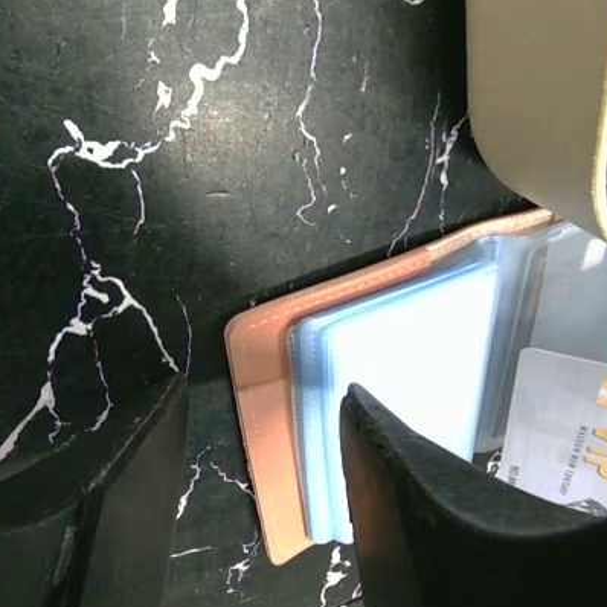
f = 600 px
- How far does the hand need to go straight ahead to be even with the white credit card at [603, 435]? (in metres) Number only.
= 0.008
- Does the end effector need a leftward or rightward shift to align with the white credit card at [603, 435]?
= right
